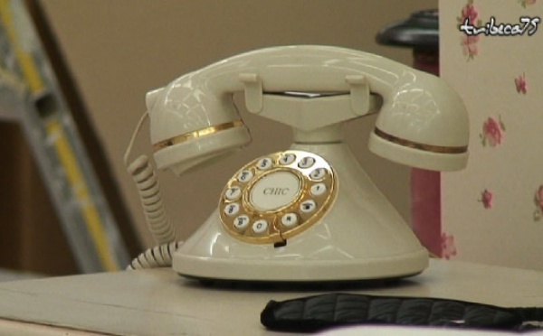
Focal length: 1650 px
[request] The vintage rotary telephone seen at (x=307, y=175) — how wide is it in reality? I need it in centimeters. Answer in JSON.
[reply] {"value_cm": 23.0}
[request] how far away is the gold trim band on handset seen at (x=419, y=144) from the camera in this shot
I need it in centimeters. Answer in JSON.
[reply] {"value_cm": 110.6}
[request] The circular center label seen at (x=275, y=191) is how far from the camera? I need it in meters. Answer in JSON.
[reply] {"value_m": 1.149}
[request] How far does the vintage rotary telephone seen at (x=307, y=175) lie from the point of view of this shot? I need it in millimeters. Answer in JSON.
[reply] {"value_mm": 1153}
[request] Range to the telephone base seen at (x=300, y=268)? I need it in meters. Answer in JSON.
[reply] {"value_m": 1.093}
